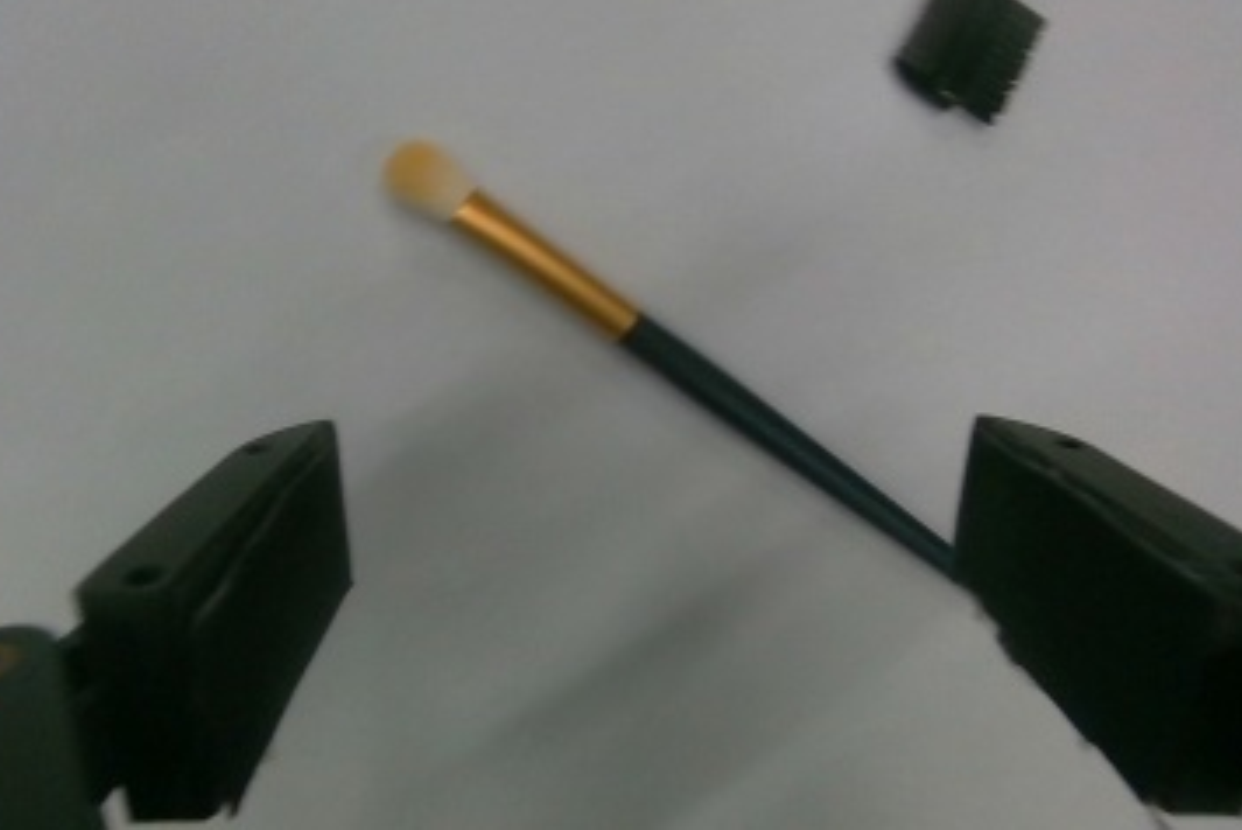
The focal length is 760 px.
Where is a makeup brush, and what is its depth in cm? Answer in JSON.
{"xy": [432, 183], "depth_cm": 12.7}
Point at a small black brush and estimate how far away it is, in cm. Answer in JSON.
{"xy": [967, 50], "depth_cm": 14.4}
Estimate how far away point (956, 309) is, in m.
0.155
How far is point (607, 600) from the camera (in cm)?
14.7
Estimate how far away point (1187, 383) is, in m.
0.169
